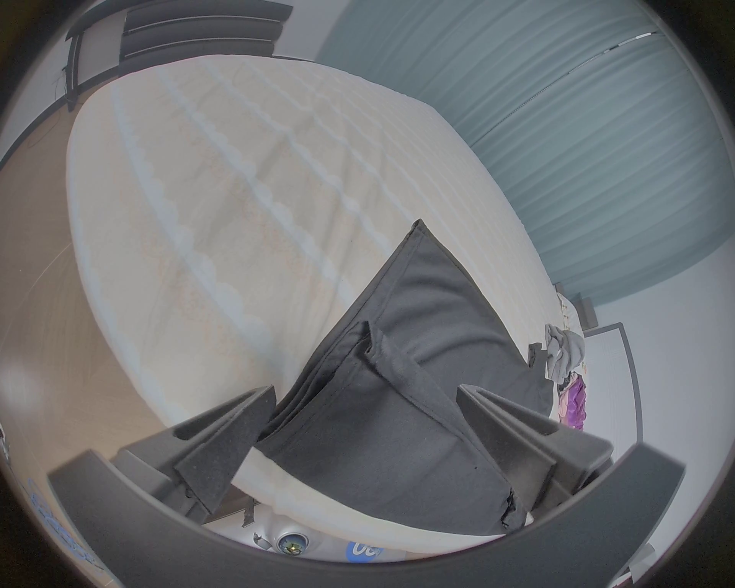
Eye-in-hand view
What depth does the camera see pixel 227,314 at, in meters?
0.11 meters
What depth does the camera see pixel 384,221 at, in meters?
0.23 meters
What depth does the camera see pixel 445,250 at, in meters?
0.26 meters
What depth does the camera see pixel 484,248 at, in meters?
0.39 meters
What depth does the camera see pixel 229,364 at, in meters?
0.11 meters
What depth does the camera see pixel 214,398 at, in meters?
0.10 meters
